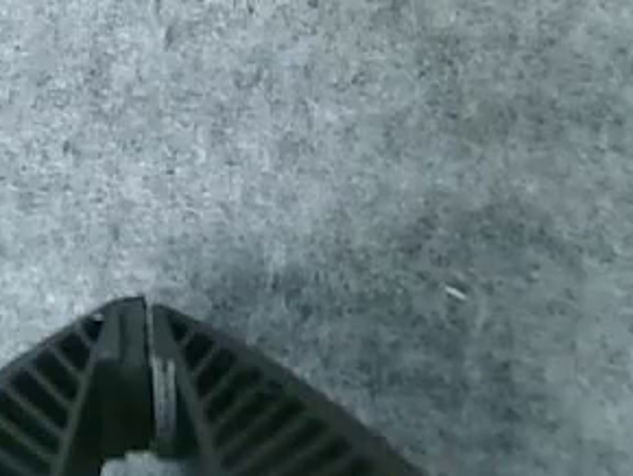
Question: Need depth of the point at x=121, y=221 from the camera. Answer in millimetres. Leave out the unit.
Answer: 170

Question: Need depth of the point at x=444, y=381 from the camera. Answer in millimetres. Leave out the unit.
Answer: 173

Question: Need depth of the point at x=339, y=470 from the camera. Answer in millimetres. Leave out the unit.
Answer: 101

Question: Need depth of the point at x=295, y=94 from the camera. Answer in millimetres. Leave out the unit.
Answer: 179

Question: Need depth of the point at x=105, y=123 from the camera. Answer in millimetres. Leave out the unit.
Answer: 174

